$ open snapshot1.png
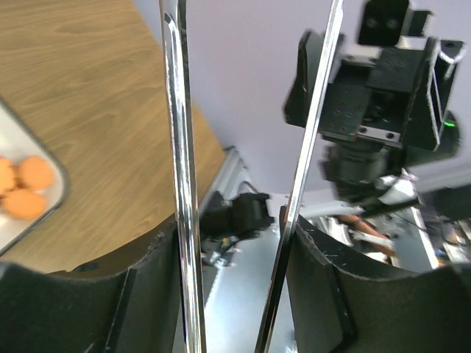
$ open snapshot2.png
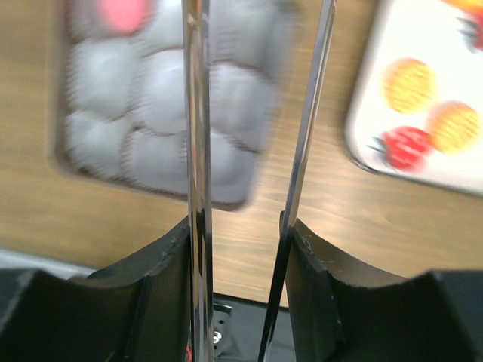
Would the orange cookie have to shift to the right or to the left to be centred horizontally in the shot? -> left
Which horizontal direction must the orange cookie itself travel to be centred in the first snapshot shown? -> right
